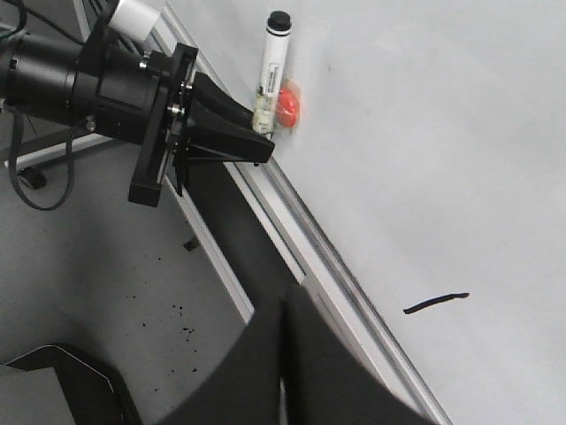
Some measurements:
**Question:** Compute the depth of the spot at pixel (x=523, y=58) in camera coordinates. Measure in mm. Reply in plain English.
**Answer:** Roughly 162 mm.

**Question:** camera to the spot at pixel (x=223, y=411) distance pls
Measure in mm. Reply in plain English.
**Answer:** It's 62 mm away.

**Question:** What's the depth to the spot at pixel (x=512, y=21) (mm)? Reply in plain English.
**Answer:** Estimated at 160 mm.

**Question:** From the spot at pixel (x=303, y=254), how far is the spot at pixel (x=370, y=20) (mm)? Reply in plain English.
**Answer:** About 229 mm apart.

